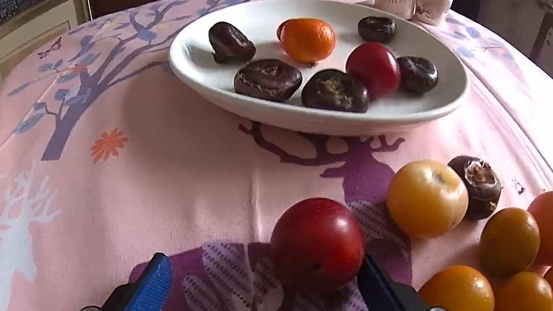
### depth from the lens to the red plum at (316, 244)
3.8 in

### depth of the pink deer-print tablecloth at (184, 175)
6.4 in

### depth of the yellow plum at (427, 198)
4.4 in

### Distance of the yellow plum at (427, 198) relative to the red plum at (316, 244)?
2.3 in

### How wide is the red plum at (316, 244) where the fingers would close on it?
1.4 in

